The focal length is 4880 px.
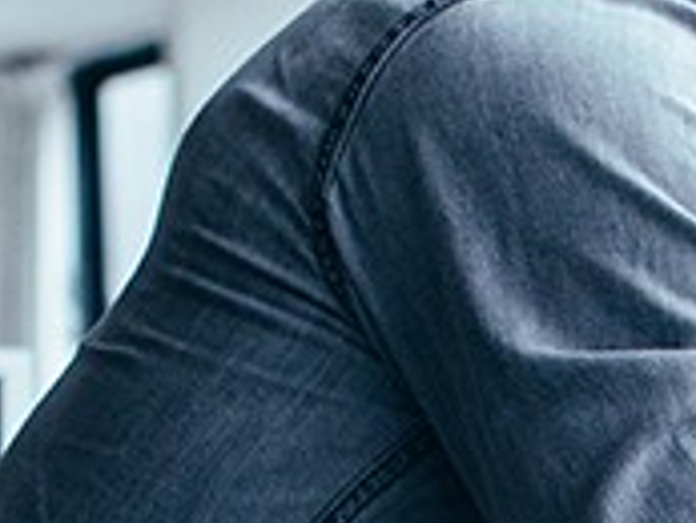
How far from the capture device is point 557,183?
132 centimetres

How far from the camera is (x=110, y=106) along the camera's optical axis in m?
8.97

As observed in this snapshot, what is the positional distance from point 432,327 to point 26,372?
5.33 ft

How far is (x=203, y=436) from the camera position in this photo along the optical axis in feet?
4.68

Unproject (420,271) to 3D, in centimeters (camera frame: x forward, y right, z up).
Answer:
(136, 2, 0)

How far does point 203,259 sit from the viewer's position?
1445mm

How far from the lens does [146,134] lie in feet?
28.9

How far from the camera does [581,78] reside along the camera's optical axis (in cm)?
134

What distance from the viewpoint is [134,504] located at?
144 cm

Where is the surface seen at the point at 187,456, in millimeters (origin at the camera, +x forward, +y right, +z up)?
(1429, -45, -56)

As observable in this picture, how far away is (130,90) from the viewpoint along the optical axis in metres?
8.89

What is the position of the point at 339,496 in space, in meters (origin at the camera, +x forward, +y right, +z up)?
(1.41, 0.00, -0.07)

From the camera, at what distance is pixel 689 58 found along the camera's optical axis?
137 cm
